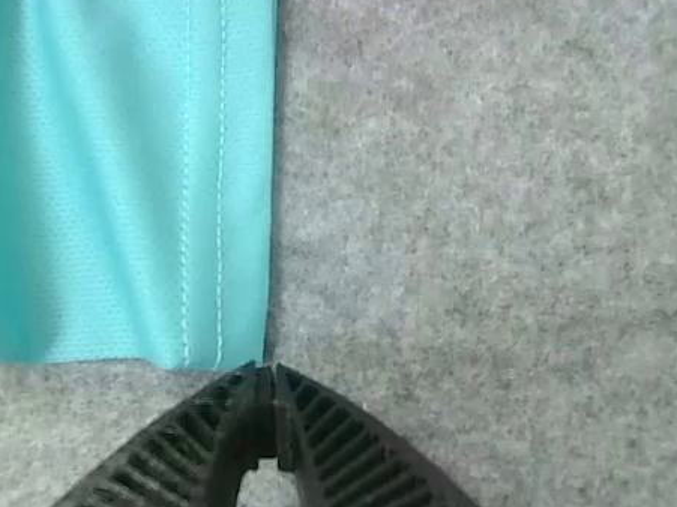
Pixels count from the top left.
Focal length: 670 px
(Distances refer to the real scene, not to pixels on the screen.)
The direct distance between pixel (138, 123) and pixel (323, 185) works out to 4.7 centimeters.
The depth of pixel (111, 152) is 16.0 centimeters.
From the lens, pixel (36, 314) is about 16.1 centimeters away.
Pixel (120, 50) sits 16.6 centimeters from the camera.
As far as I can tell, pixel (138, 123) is 16.3 centimeters from the camera.
